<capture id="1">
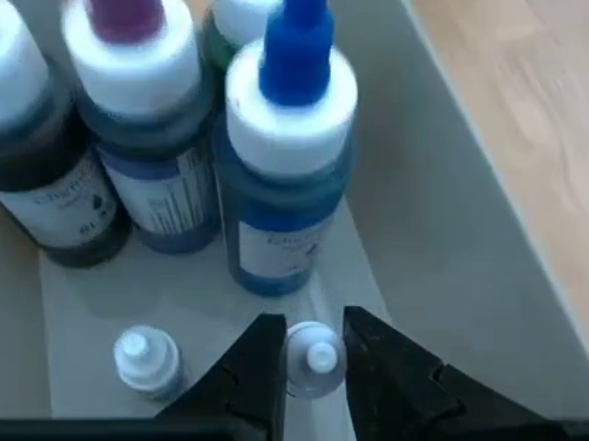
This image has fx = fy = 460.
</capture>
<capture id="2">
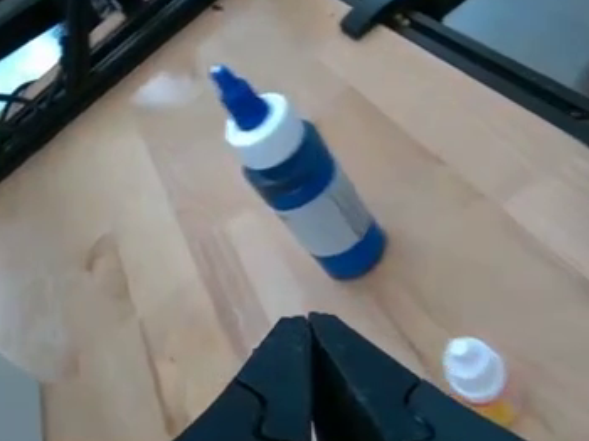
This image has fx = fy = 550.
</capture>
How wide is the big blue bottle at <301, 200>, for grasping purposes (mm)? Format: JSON {"value_mm": 33}
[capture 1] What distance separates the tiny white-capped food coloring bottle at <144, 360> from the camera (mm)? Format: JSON {"value_mm": 132}
